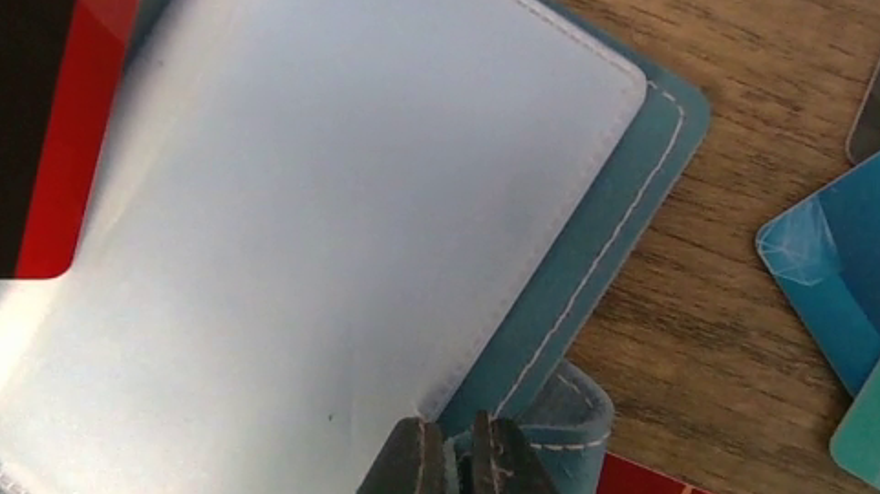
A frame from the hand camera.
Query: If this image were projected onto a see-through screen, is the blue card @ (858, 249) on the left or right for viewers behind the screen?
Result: left
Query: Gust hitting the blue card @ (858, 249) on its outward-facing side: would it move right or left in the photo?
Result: left
